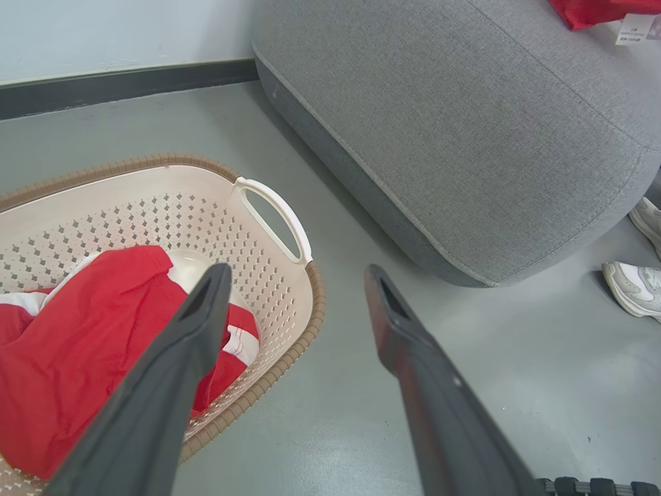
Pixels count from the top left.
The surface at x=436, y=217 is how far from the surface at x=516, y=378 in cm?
about 32.5 cm
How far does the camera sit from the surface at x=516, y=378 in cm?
about 55.7 cm
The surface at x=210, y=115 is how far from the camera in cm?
about 56.6 cm
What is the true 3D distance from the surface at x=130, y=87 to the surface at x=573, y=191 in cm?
about 61.2 cm
